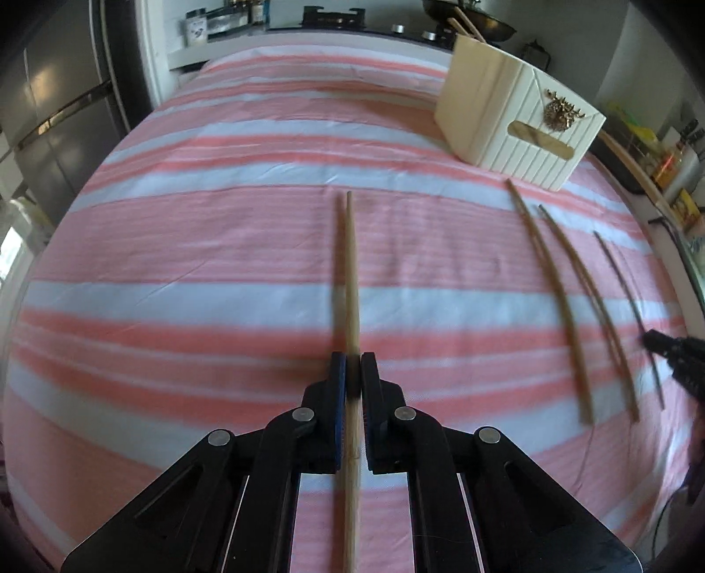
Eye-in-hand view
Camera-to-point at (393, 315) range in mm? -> 142 mm
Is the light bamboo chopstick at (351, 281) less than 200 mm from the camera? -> yes
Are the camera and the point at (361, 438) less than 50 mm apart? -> no
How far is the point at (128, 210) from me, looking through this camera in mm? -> 160 mm
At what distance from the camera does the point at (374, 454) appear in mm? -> 63 mm
